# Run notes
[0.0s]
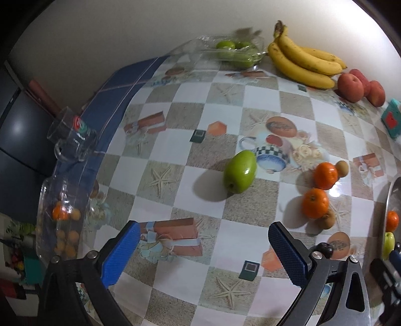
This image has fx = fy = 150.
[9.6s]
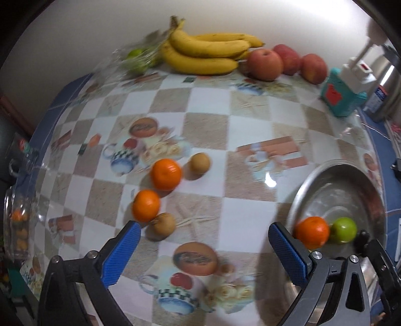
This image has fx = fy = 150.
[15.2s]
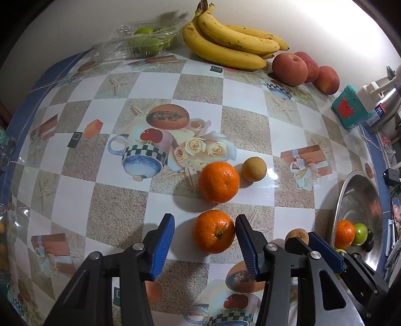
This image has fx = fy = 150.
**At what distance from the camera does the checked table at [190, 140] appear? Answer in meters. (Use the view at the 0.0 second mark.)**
The checked table at [190, 140] sits about 0.233 m away.

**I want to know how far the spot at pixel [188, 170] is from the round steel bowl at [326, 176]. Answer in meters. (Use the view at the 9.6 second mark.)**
Estimated: 0.182 m.

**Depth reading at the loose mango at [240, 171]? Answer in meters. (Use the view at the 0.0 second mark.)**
0.166 m, roughly.

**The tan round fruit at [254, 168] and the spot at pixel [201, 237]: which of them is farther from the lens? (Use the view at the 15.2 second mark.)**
The tan round fruit at [254, 168] lies farther out.

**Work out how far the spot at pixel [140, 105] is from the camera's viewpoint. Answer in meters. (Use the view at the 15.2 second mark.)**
Maybe 0.175 m.

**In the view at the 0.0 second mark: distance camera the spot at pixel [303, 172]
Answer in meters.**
0.182 m or so.

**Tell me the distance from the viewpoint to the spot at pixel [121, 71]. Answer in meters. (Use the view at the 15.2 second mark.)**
Maybe 0.194 m.

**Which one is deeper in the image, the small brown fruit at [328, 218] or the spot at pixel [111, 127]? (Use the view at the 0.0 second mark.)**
The spot at pixel [111, 127] sits farther back.

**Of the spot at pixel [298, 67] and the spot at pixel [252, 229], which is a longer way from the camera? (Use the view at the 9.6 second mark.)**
The spot at pixel [298, 67], it's more distant.

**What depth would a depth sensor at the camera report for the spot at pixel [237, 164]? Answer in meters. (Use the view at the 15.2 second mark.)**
About 0.162 m from the camera.

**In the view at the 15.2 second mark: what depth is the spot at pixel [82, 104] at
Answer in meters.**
The depth is 0.167 m.

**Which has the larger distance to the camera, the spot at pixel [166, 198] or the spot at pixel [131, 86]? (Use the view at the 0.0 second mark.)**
The spot at pixel [131, 86], I'd say.

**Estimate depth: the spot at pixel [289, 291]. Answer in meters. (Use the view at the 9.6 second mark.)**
0.108 m or so.

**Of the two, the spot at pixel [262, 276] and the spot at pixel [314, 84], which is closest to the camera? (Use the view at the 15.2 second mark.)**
Looks like the spot at pixel [262, 276].

